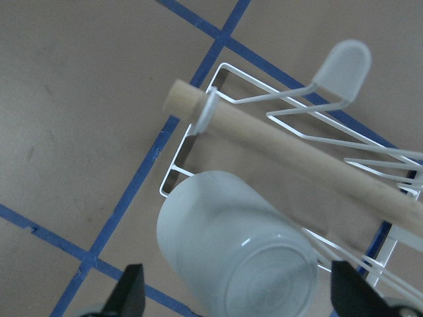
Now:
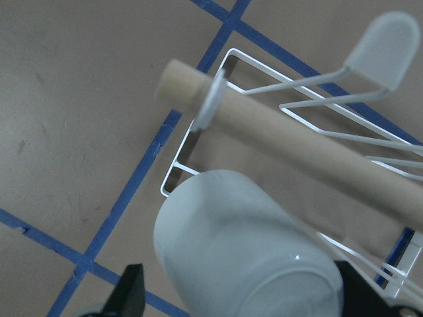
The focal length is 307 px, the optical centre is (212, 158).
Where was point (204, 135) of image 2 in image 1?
[199, 141]
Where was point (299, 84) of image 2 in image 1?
[284, 95]
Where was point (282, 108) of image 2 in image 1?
[269, 116]
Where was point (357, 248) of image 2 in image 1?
[339, 242]
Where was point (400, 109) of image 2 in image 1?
[375, 116]
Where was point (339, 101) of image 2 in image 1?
[320, 109]
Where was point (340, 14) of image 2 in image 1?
[319, 32]
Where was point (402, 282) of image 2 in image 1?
[380, 272]
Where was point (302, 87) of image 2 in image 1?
[287, 97]
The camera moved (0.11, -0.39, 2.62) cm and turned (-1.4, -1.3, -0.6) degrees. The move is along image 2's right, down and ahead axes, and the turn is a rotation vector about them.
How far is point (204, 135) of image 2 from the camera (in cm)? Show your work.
In image 1: (199, 141)
Lens distortion: small
Corrected for the turn = (199, 141) rotated by (1.4, 1.3, 0.6) degrees = (206, 133)
Shift in x = 206 − 204 = 2 px, too small to triangulate
Estimated depth ≈ 26.1 cm
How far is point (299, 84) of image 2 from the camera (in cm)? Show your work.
In image 1: (284, 95)
Lens distortion: small
Corrected for the turn = (284, 95) rotated by (1.4, 1.3, 0.6) degrees = (292, 88)
Shift in x = 292 − 299 = -7 px, too small to triangulate
Estimated depth ≈ 26.2 cm
